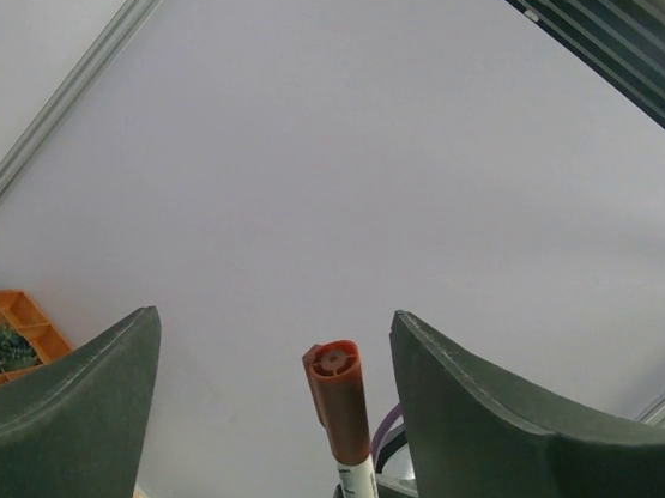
<question>What depth does the camera see the cap at pixel (334, 386) at? Answer in centimetres. A rough figure will do. Format: JSON</question>
<answer>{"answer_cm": 12}</answer>
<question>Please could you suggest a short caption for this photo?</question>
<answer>Red-brown capped marker between gripper fingers</answer>
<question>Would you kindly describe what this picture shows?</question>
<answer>A marker with a red-brown cap stands between two dark gripper fingers in front of a plain pale surface, with part of an orange compartmented object at the left edge.</answer>
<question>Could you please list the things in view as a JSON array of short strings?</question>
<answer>["two dark gripper fingers", "marker with a red-brown cap and white barrel", "orange frame or tray with compartments", "purple curved object", "pale wall or panel", "metallic strip", "dark ridged strip"]</answer>
